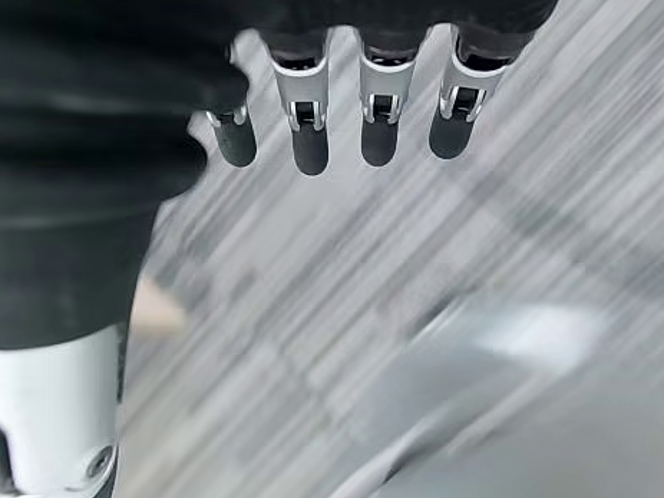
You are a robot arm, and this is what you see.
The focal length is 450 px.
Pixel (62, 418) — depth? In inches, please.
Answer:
2.4 inches
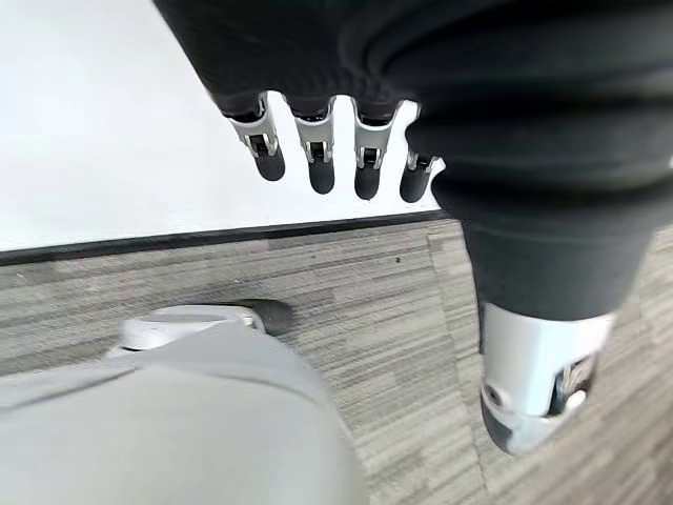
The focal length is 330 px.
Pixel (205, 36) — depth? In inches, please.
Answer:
2.4 inches
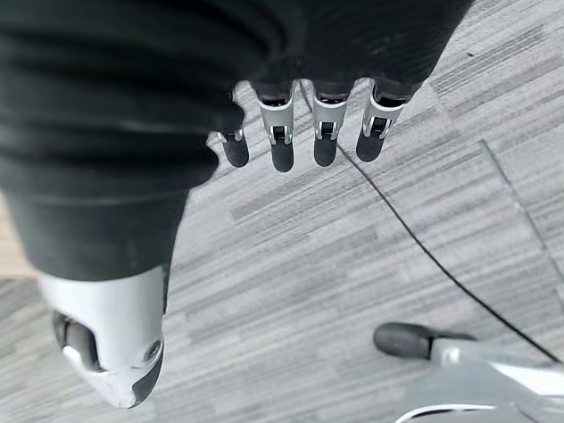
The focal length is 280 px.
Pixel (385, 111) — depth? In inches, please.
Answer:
5.2 inches
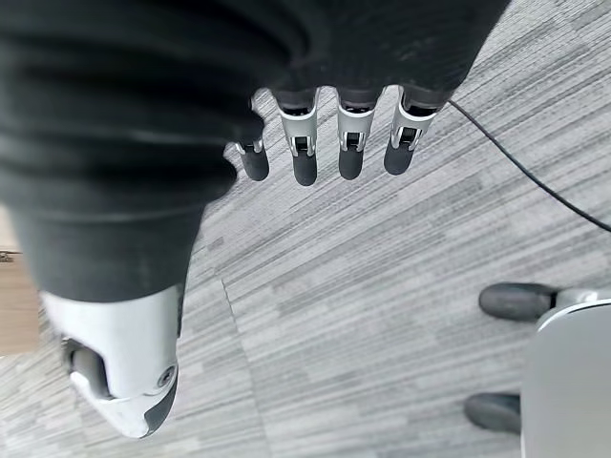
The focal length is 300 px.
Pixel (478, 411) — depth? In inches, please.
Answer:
20.5 inches
